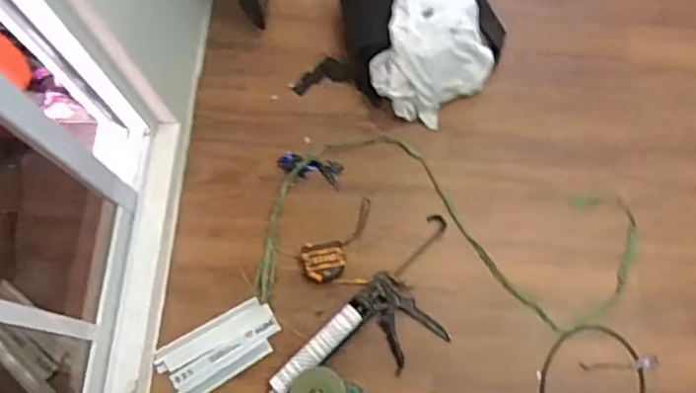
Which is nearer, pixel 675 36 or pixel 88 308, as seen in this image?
pixel 88 308

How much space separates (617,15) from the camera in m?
1.440

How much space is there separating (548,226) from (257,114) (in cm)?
70.8

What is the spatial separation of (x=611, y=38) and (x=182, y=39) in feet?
3.182

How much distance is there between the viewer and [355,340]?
1279 millimetres

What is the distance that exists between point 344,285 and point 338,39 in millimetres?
619

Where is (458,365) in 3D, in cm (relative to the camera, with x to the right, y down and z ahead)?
(22.3, 34.0, 127.0)

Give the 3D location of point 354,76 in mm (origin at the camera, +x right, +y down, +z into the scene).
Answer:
(15, -279, 1469)

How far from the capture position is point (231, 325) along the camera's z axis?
1.308 metres

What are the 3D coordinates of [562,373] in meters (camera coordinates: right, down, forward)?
(0.423, 0.349, 1.245)

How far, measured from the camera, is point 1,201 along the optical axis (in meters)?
1.437

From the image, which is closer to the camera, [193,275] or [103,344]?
[103,344]

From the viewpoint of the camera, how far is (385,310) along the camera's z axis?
1292mm

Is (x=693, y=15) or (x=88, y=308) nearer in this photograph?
(x=88, y=308)

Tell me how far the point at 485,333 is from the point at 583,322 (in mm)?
201

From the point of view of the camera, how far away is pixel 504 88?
1438 millimetres

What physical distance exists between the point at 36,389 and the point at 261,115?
757mm

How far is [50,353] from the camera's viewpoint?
1.316 metres

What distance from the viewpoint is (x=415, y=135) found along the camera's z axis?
4.711 ft

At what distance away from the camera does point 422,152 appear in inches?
56.25

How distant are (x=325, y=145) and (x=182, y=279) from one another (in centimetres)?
42.9
